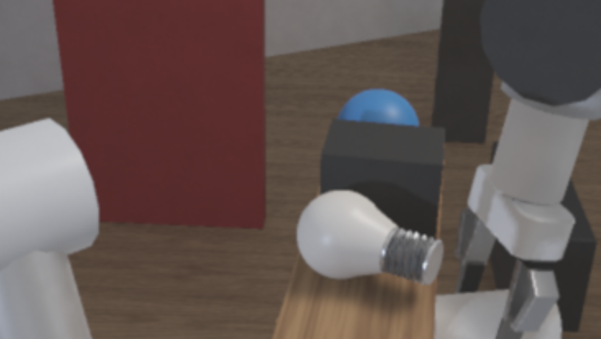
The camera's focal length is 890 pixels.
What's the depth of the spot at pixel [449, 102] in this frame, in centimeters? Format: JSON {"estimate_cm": 267.8}
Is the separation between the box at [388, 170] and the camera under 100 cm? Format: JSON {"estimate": true}
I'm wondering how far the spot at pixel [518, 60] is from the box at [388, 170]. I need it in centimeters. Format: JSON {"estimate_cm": 19.7}
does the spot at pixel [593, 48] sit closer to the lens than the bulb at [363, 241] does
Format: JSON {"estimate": false}
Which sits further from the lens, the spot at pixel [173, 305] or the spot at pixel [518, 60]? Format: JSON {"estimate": "spot at pixel [173, 305]"}
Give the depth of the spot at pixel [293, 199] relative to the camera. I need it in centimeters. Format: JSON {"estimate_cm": 240.4}
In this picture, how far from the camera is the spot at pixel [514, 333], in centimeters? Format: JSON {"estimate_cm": 72.1}
